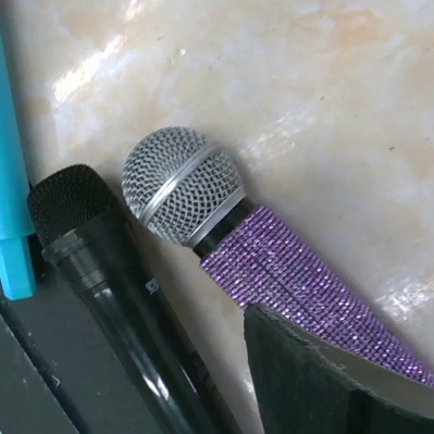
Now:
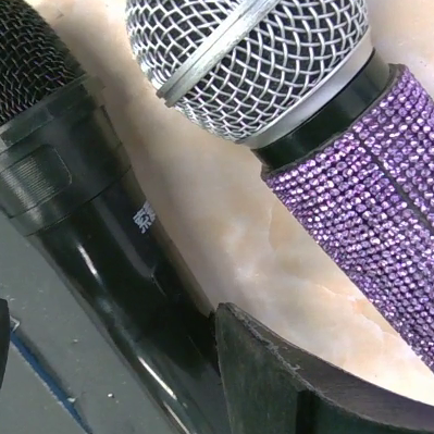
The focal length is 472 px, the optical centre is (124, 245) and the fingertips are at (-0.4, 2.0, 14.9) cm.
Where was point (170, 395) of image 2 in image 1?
[170, 406]
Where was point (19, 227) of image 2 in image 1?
[75, 289]
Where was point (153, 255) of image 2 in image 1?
[157, 309]
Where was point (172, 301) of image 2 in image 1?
[169, 340]
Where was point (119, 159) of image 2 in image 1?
[138, 251]
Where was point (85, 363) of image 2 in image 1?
[106, 413]
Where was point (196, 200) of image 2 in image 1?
[175, 286]
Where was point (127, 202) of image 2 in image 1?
[142, 276]
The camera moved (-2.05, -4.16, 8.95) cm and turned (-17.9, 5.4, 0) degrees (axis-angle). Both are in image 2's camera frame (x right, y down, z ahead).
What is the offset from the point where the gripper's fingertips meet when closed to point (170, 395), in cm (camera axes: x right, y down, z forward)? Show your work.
In image 1: (170, 406)
Lens distortion: small
With the camera's turn undone = (170, 406) rotated by (17.9, -5.4, 0) degrees = (124, 252)
Disparity in y = 252 − 395 = -143 px
Pixels from centre = 252 − 245 = 7 px
Depth = (focal length × move down − pixels from centre × move ahead) ÷ disparity = (472 × (-4.16) − 7 × 8.95) ÷ (-143) = (-1963.52 − 62.65) ÷ (-143) = -2026.17 ÷ (-143) = 14.2 cm
Right of the camera = (x − centre x) × depth ÷ focal length = (170 − 124) × 14.2 ÷ 472 = 1.4 cm
Down from the camera = (y − centre y) × depth ÷ focal length = (395 − 245) × 14.2 ÷ 472 = 4.5 cm
Offset = (right, down, depth) − fingertips = (1.4, 4.5, 14.2) − (-0.4, 2.0, 14.9) = (1.8, 2.5, -0.7) cm
Would closing now pinch that exact spot? yes
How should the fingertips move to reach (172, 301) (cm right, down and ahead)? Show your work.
In image 1: (169, 340)
Lens distortion: small
With the camera's turn undone = (169, 340) rotated by (17.9, -5.4, 0) degrees = (124, 191)
Disparity in y = 191 − 301 = -110 px
Pixels from centre = 191 − 245 = -54 px
Depth = (focal length × move down − pixels from centre × move ahead) ÷ disparity = (472 × (-4.16) − (-54) × 8.95) ÷ (-110) = (-1963.52 − (-483.3)) ÷ (-110) = -1480.22 ÷ (-110) = 13.5 cm
Right of the camera = (x − centre x) × depth ÷ focal length = (172 − 124) × 13.5 ÷ 472 = 1.4 cm
Down from the camera = (y − centre y) × depth ÷ focal length = (301 − 245) × 13.5 ÷ 472 = 1.6 cm
Offset = (right, down, depth) − fingertips = (1.4, 1.6, 13.5) − (-0.4, 2.0, 14.9) = (1.8, -0.4, -1.4) cm
Would closing now pinch that exact spot? maybe
